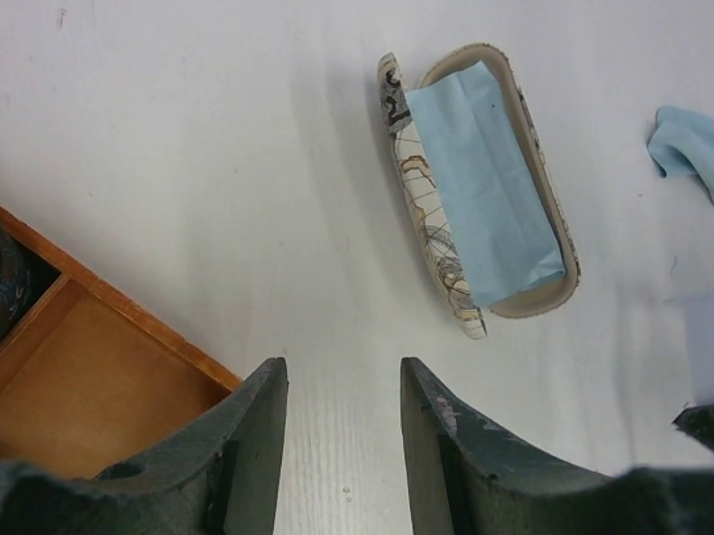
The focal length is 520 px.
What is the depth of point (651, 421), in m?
0.35
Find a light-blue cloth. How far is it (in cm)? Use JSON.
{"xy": [503, 236], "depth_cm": 30.1}
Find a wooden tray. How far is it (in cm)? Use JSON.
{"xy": [91, 381], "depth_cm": 23.7}
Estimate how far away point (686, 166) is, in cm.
39.0
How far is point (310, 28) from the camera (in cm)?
30.3
